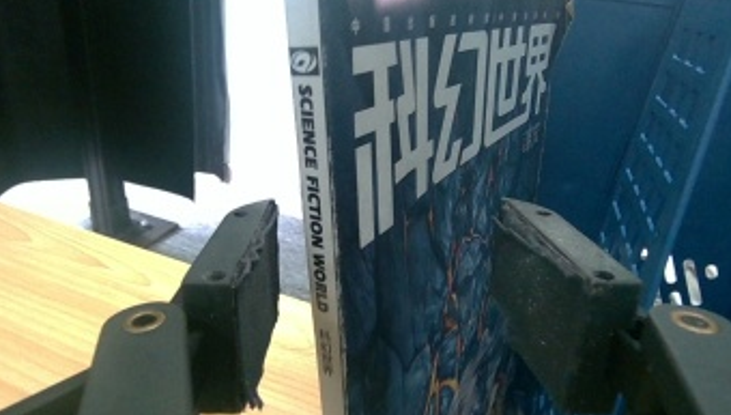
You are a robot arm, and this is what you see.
Query: Estimate depth: point [514, 78].
Result: 0.181 m.
Query: what is distance of the magazine near [431, 218] to the camera
Result: 0.133 m.
Query: What's the depth to point [61, 233]?
Result: 0.451 m.
Query: Judging from the image, how far is the magazine near [431, 218] from point [514, 78]?
Result: 0.081 m.
Query: Need the closer of point [594, 130] and point [115, 39] to the camera.
Result: Point [594, 130].
Query: Please tell me the depth of point [224, 179] as seen from the camera.
Result: 1.981 m.
